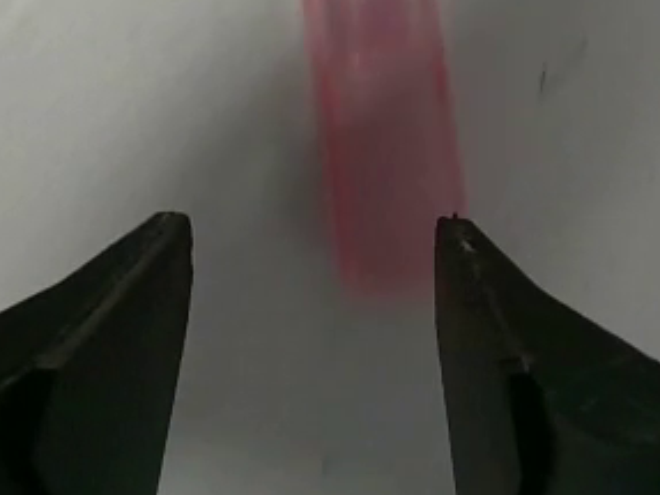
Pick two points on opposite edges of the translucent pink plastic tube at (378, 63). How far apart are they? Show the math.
Actual span ≈ 2.5 cm
Endpoints: (314, 72), (442, 56)
Span in pixels = √((442 - 314)² + (72 - 56)²) = 129 px
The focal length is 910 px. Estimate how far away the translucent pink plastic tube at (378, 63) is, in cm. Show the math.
Depth = focal length × actual span / span in pixels = 910 × 2.5 / 129 = 17.6 cm
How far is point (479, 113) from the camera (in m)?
0.179
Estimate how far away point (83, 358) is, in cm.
9.2
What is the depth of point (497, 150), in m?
0.181
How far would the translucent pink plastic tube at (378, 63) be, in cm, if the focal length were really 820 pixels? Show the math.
Depth = focal length × actual span / span in pixels = 820 × 2.5 / 129 = 15.9 cm
